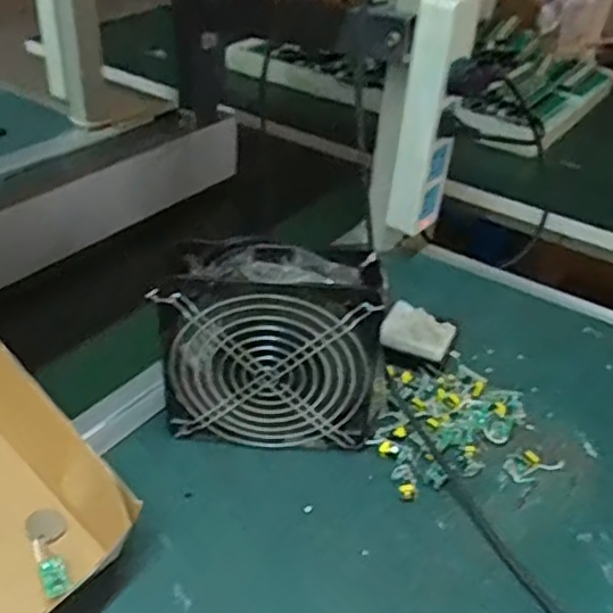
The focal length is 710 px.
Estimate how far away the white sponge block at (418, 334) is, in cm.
64.0
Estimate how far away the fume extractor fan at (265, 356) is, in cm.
51.9
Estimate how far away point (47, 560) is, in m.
0.446
